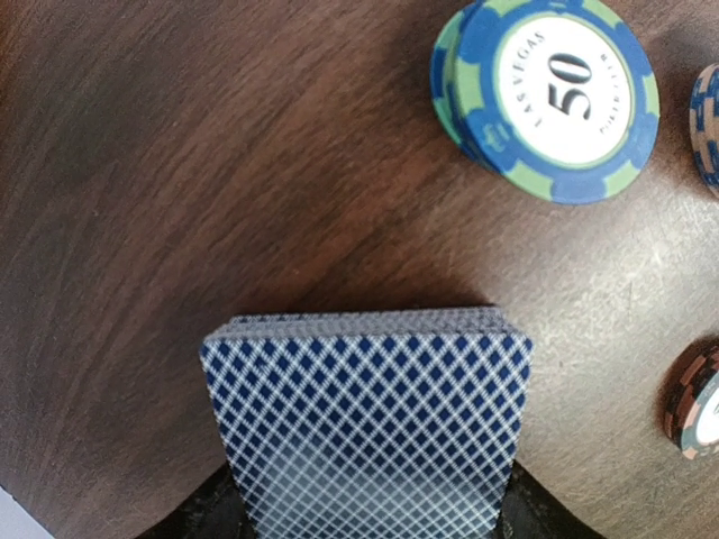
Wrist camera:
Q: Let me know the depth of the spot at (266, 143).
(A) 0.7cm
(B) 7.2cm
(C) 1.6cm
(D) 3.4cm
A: (B) 7.2cm
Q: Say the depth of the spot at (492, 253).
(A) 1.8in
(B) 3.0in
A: (B) 3.0in
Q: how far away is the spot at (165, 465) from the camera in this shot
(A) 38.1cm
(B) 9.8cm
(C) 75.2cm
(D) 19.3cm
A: (B) 9.8cm
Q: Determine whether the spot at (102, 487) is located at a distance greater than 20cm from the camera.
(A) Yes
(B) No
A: (B) No
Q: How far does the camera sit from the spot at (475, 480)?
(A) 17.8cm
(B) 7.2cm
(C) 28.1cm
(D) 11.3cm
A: (B) 7.2cm
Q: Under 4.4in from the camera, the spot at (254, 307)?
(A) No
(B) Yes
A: (B) Yes
